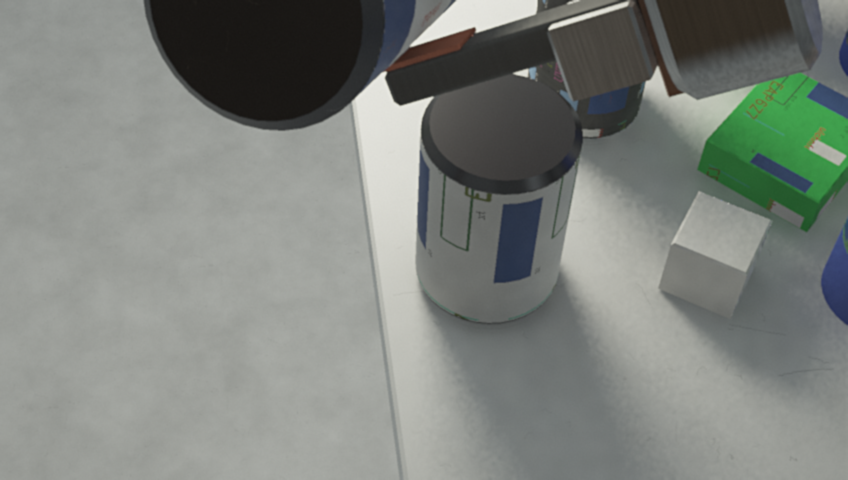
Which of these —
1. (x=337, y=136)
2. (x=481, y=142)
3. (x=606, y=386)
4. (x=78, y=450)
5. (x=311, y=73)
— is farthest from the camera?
(x=337, y=136)

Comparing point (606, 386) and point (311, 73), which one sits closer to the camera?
point (311, 73)

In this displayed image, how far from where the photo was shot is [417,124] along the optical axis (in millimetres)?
730

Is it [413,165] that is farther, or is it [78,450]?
[78,450]

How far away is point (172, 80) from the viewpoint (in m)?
1.70

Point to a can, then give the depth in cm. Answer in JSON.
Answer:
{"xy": [495, 197], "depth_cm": 56.5}

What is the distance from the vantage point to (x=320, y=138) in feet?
5.40

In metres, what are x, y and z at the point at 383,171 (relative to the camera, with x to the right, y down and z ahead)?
(-0.022, -0.038, 0.708)

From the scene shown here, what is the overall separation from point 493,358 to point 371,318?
85.1 centimetres

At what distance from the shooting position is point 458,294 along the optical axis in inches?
24.79

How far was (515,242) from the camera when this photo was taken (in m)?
0.59

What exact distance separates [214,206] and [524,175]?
1054 mm

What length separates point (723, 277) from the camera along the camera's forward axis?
63.2cm

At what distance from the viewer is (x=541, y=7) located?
67.5 centimetres

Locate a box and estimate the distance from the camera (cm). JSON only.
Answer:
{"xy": [783, 148], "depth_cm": 69.1}

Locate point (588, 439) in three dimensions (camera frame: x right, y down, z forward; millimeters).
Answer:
(78, 94, 610)

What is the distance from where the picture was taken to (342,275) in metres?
1.52

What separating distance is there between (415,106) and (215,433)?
2.425 feet

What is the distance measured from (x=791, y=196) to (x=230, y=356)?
881 millimetres
